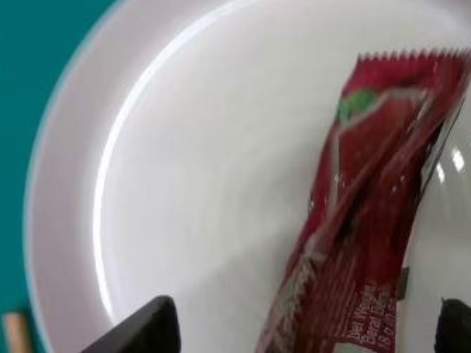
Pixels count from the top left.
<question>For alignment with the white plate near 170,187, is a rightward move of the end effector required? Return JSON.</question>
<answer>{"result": false}</answer>
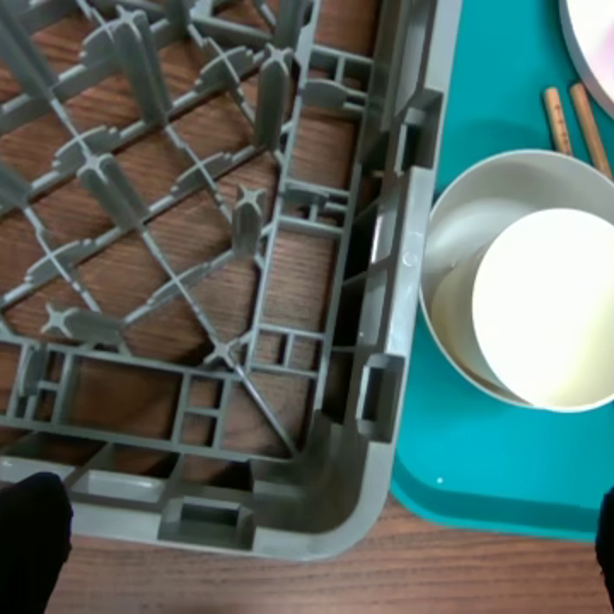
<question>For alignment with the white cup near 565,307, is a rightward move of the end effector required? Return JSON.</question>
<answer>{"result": true}</answer>
